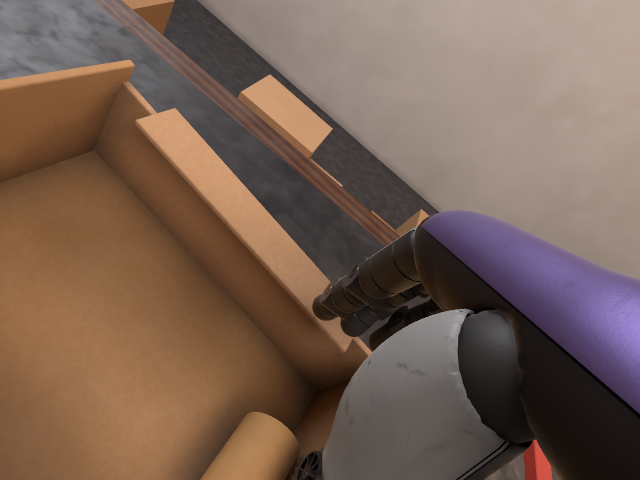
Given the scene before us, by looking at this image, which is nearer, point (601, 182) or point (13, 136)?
point (13, 136)

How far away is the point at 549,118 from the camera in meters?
2.114

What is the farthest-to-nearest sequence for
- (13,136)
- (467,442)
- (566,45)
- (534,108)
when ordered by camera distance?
(534,108), (566,45), (13,136), (467,442)

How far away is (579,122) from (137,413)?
2406 millimetres

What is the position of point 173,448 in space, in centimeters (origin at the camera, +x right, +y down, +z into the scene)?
(-12.6, 17.9, 34.7)

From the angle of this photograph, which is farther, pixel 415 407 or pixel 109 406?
pixel 109 406

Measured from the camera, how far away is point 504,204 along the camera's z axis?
96.78 inches

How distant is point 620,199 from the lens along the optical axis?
222.5 cm

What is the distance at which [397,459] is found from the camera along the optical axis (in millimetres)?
125

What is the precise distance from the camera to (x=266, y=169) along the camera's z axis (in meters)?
0.668

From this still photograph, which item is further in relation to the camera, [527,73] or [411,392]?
[527,73]

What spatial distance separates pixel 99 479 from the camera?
1.004 ft

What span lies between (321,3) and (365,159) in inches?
34.30

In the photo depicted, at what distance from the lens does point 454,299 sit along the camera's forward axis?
0.153 m

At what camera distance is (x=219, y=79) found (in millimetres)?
2054

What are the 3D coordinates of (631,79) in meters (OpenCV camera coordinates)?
(1.467, -0.756, 1.908)

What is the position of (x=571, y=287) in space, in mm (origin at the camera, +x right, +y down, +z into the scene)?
(68, 13, 109)

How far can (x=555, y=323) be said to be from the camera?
10.3 centimetres

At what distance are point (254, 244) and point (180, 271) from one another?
0.371 ft

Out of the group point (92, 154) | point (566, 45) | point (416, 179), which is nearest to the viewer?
point (92, 154)

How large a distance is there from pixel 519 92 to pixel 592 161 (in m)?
0.550

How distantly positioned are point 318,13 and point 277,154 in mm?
1836

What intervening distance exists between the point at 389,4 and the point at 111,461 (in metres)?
2.277
